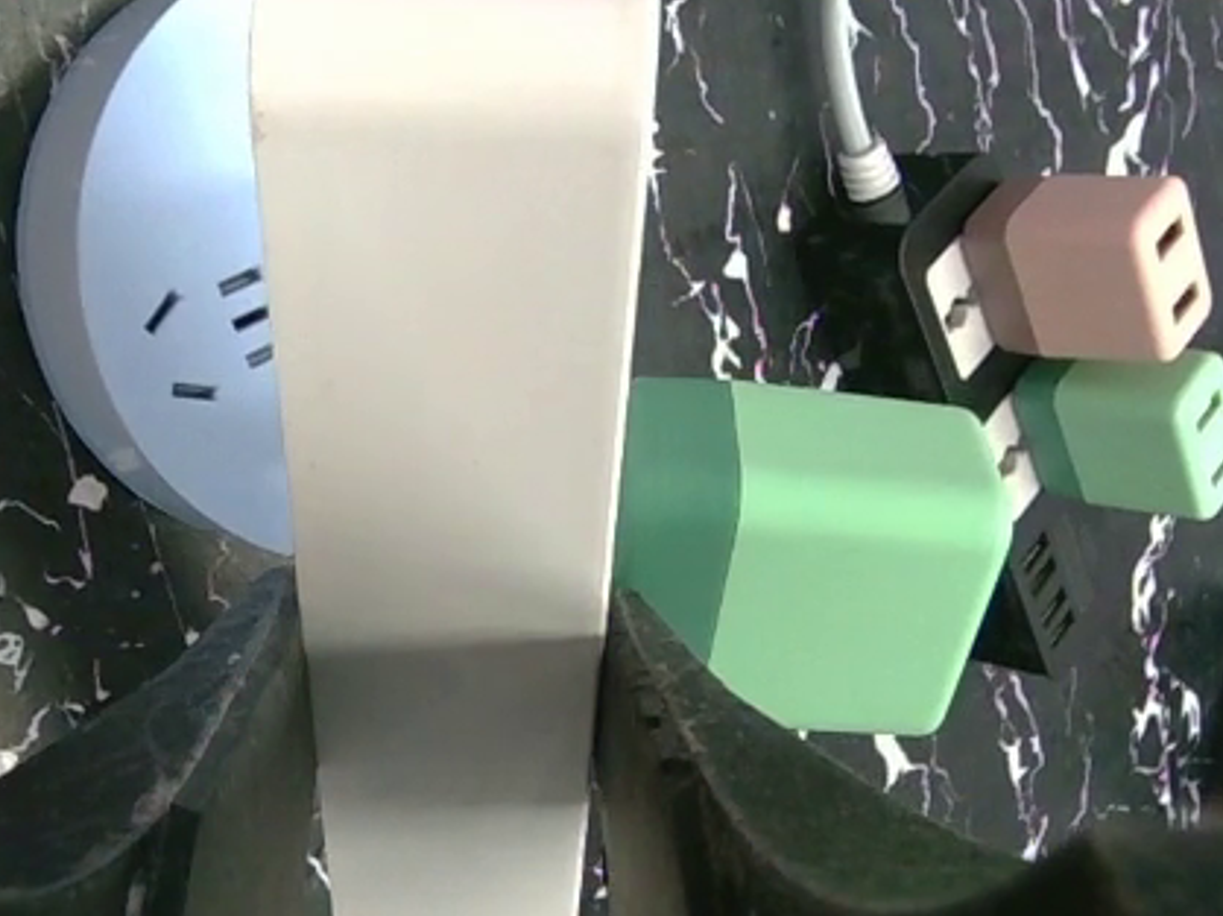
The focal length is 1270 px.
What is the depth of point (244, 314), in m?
0.205
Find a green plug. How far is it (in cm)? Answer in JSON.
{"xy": [1130, 422], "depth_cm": 31.2}
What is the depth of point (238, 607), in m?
0.127
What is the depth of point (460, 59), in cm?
9.3
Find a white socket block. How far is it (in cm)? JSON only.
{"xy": [449, 86], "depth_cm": 9.3}
